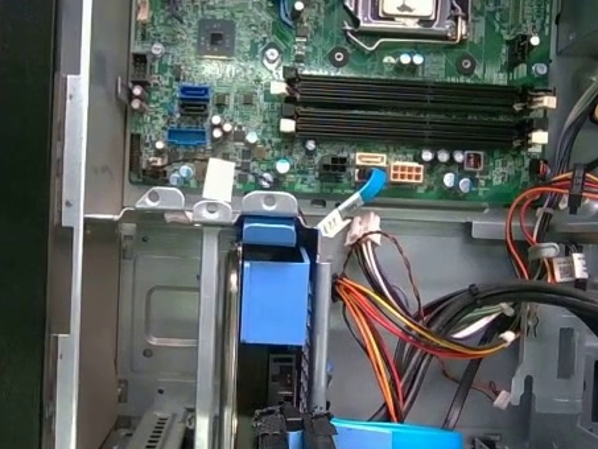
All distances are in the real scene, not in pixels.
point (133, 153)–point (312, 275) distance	16.3 centimeters
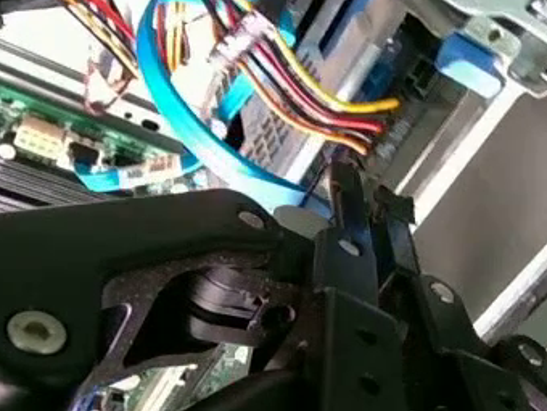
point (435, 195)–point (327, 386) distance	12.1 centimeters
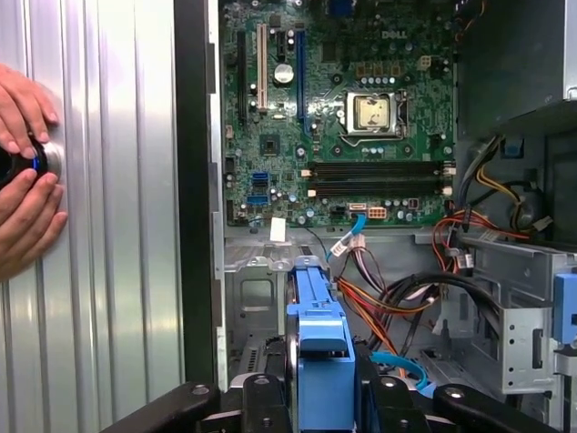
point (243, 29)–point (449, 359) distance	41.8 centimeters
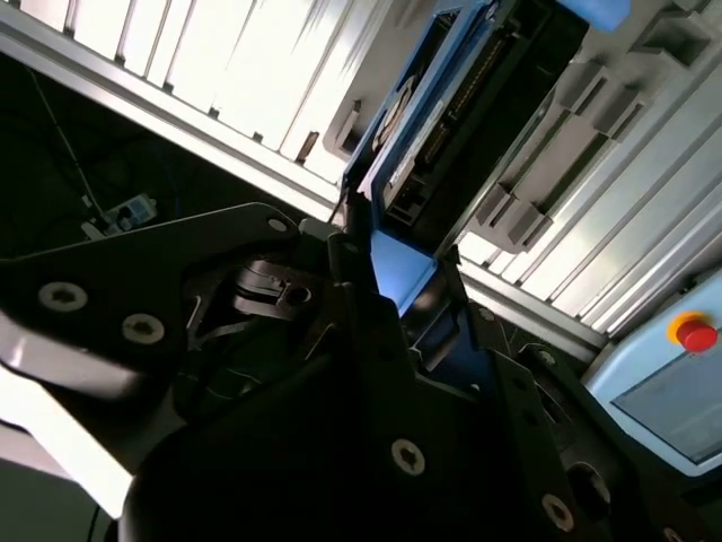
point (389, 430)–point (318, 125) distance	33.5 centimeters
